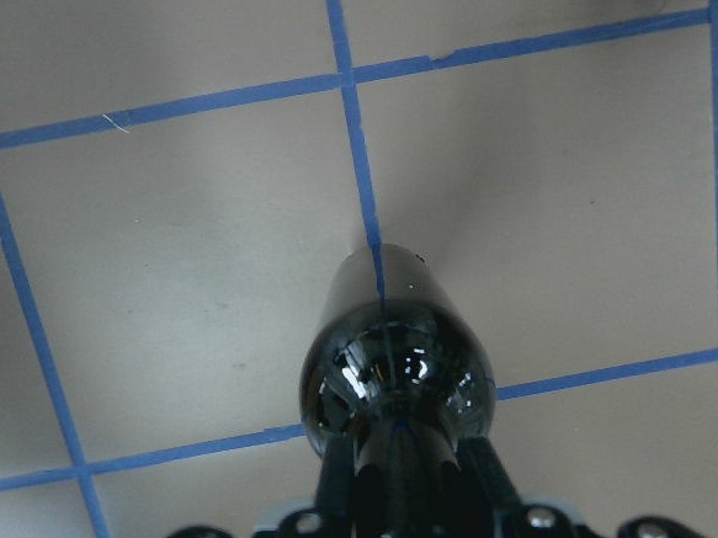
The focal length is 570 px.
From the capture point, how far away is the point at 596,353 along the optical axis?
1.380ft

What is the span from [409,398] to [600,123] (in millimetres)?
287

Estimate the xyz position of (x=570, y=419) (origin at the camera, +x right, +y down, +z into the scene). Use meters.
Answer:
(0.160, 0.113, 0.433)

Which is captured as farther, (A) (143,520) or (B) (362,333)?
(A) (143,520)

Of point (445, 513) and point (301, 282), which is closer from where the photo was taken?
point (445, 513)

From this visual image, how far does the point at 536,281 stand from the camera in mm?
406

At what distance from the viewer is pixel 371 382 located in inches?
7.22

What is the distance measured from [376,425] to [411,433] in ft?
0.046

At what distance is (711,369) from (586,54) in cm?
25.2

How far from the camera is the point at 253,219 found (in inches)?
15.24

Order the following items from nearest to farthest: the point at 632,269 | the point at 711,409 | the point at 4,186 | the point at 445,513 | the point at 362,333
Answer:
the point at 445,513
the point at 362,333
the point at 4,186
the point at 632,269
the point at 711,409

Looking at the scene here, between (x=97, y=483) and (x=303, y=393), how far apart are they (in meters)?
0.309

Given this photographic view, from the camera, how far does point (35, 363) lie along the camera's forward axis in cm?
40.6

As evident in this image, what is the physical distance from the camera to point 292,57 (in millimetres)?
364

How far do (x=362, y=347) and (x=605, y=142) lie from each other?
0.278 metres

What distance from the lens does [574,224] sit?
1.302 ft

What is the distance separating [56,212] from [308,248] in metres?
0.169

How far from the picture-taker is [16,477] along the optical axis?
0.427 metres

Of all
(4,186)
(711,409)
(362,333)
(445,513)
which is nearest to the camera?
(445,513)

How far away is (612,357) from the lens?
1.384 feet

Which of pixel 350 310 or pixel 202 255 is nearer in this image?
pixel 350 310

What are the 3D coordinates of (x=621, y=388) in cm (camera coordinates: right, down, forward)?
(19.6, 9.0, 42.8)

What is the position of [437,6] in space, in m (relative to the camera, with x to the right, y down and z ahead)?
(0.050, -0.166, 0.360)
